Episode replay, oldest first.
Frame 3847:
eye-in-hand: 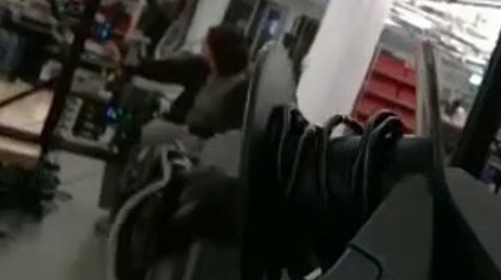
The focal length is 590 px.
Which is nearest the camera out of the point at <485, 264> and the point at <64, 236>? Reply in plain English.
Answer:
It's the point at <485, 264>.
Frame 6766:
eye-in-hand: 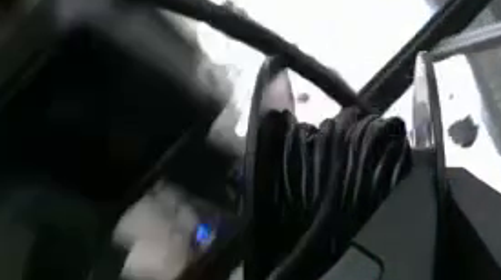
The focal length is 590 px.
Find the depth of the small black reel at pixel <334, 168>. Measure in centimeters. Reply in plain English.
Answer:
Close to 12 cm.
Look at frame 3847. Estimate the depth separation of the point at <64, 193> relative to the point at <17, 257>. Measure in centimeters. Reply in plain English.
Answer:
By about 82 cm.
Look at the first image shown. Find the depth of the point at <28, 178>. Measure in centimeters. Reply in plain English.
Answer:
It's roughly 336 cm from the lens.
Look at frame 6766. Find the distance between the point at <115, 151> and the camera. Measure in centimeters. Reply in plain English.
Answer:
18 cm or so.
